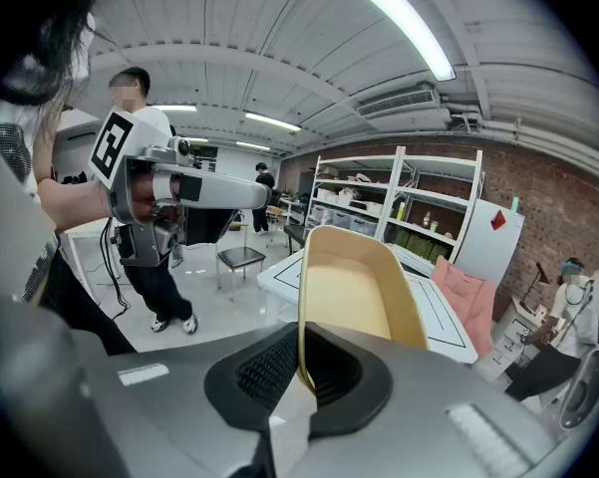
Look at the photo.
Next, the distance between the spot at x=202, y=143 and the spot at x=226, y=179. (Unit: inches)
286.9
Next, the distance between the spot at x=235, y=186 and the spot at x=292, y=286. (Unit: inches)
17.4
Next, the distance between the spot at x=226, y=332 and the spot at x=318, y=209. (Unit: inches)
104.9
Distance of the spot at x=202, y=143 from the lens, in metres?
4.976
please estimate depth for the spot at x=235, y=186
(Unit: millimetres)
122
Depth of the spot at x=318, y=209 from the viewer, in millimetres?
3116
